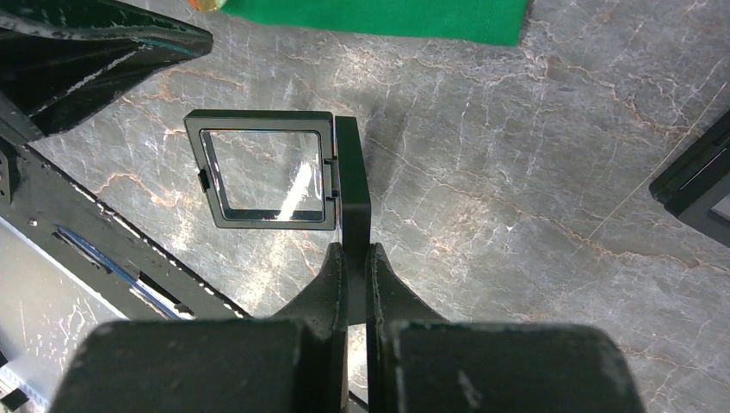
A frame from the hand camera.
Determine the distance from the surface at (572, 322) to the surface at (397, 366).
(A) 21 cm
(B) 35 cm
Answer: A
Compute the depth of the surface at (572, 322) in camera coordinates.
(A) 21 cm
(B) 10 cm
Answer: A
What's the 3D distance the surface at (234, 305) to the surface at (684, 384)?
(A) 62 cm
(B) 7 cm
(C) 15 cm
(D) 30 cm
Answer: D
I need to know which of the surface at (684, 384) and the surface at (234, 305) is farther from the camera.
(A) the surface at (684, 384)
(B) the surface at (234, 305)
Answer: B
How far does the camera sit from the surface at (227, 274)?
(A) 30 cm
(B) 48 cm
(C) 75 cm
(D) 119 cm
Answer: A
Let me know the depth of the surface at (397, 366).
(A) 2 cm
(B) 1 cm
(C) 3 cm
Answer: C
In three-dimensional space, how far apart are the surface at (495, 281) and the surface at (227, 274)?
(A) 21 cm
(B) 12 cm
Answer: A
